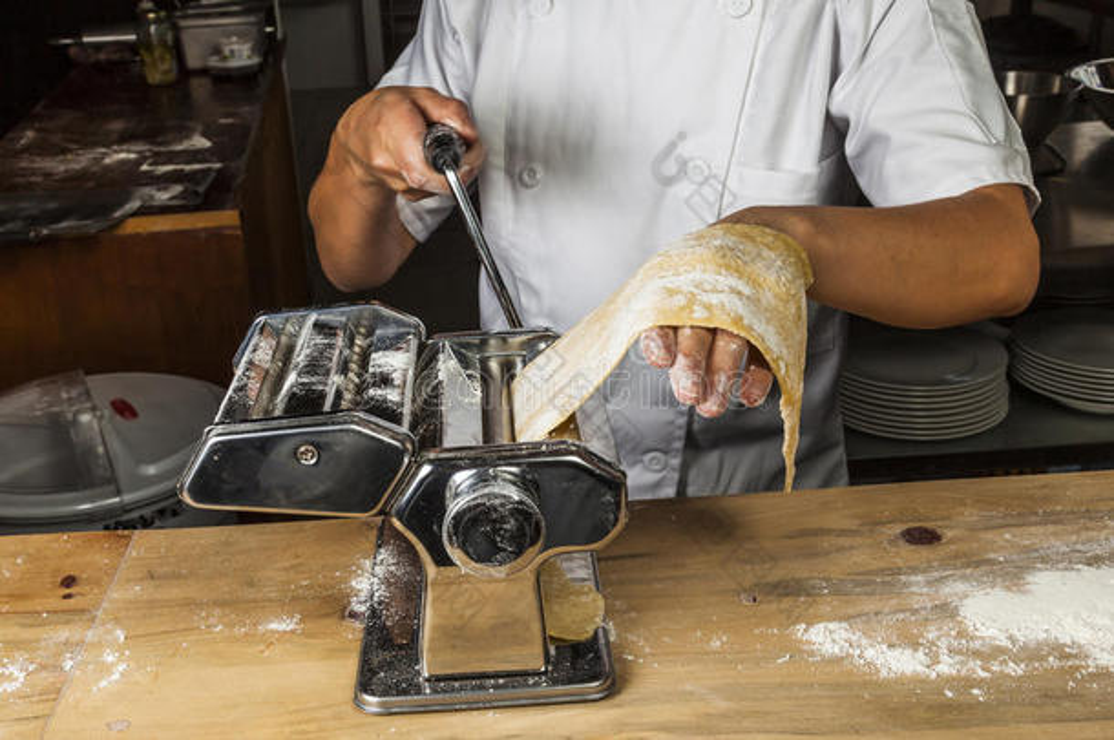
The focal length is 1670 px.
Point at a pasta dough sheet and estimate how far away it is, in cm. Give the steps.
Pixel: (676, 298)
Opposite edges: (512, 386), (811, 276)
Span in the image = sqrt((811 - 512)^2 + (386 - 276)^2) = 319 px
Actual span: about 21.4 cm
Depth = focal length * actual span / span in the image = 1670 * 21.4 / 319 = 112.0 cm
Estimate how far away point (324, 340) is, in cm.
118.6
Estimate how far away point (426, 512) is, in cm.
108.0
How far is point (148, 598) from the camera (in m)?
1.227
